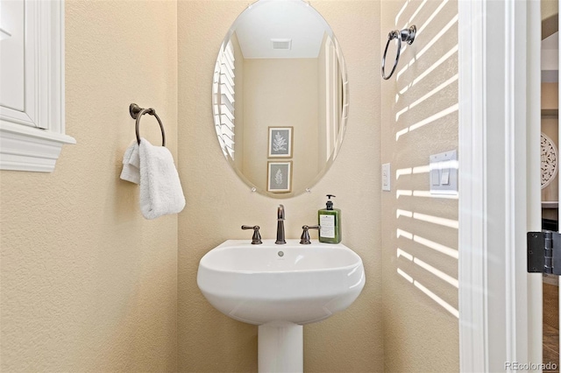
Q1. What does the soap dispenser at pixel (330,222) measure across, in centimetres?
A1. About 8.6cm.

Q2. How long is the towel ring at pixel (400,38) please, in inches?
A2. About 7.9in.

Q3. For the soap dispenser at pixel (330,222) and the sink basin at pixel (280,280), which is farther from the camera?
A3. The soap dispenser.

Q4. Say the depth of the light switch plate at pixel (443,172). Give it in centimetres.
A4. About 109.1cm.

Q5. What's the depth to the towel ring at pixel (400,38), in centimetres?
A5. About 131.4cm.

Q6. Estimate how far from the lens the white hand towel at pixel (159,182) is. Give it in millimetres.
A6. About 1191mm.

